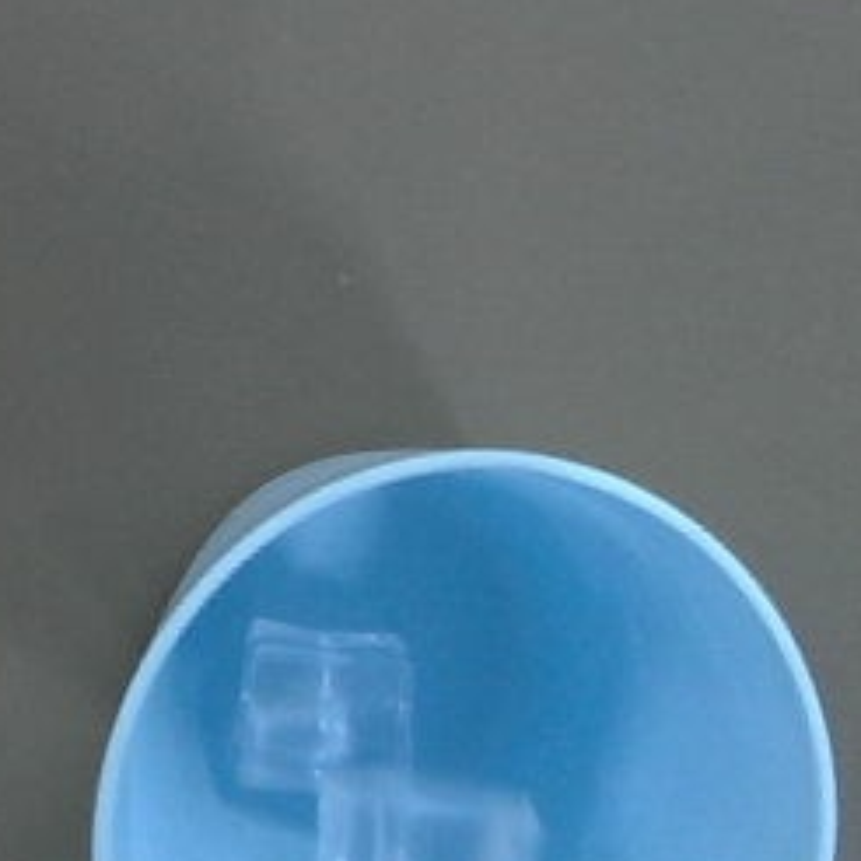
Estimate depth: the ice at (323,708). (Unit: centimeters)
23.6

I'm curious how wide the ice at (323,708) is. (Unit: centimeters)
2.5

